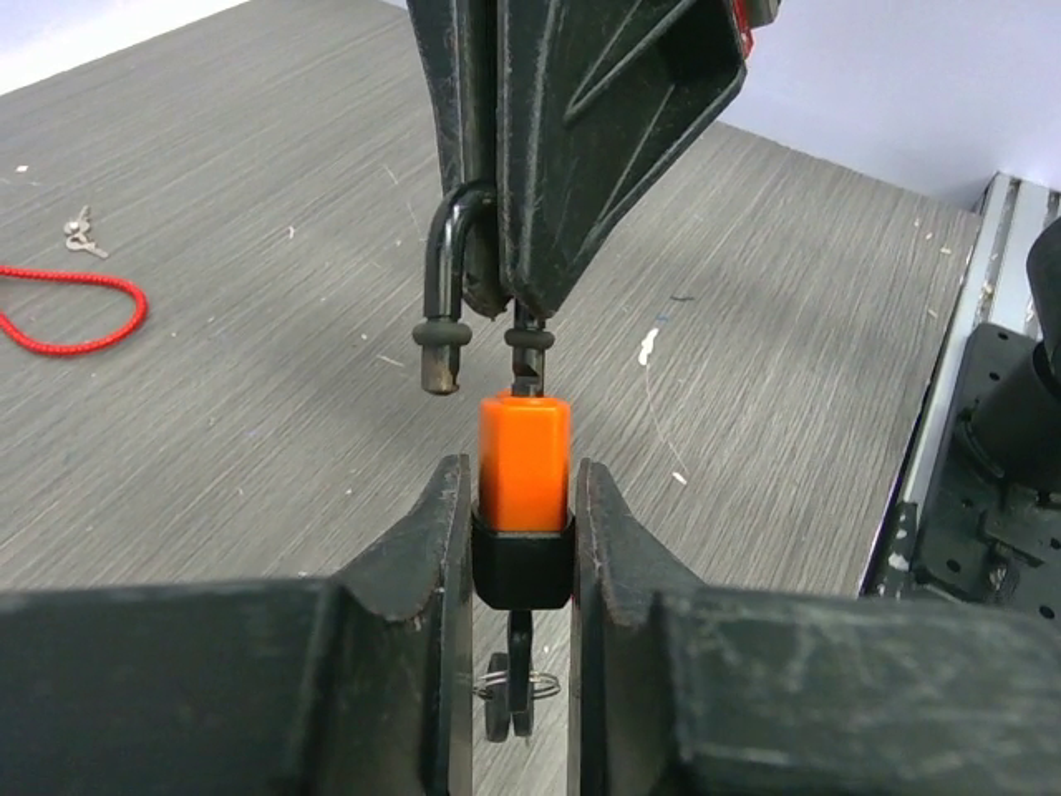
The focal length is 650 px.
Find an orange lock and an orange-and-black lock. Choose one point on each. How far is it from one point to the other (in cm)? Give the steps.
Orange lock: at (524, 431), depth ~ 12.8 cm
Orange-and-black lock: at (524, 529), depth ~ 12.8 cm
Difference in the image plane ~ 1.9 cm
Depth difference = 12.8 - 12.8 = 0.0 cm
Total distance = sqrt(difference in the image plane**2 + depth difference**2) = sqrt(1.9**2 + 0.0**2) = 1.9 cm
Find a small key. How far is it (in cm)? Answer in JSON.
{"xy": [78, 244], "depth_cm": 41.2}
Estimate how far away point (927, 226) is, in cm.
48.3
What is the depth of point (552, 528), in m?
0.128
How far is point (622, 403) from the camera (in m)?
0.359
